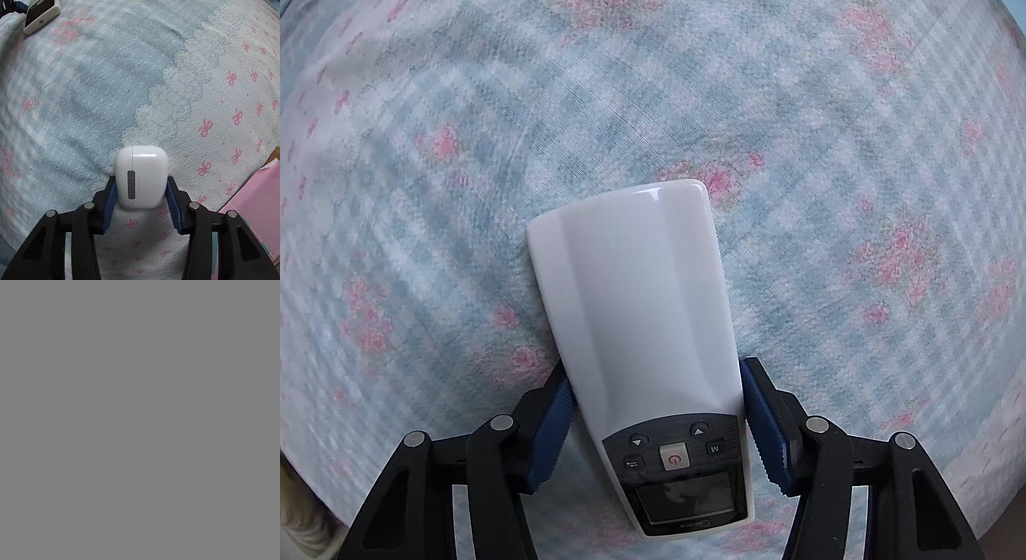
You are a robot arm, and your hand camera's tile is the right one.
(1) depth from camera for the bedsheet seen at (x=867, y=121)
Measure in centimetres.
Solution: 8.3
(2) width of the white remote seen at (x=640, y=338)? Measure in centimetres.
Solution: 4.8
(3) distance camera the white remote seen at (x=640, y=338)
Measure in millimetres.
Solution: 83
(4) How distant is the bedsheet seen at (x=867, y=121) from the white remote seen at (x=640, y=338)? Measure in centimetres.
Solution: 10.4
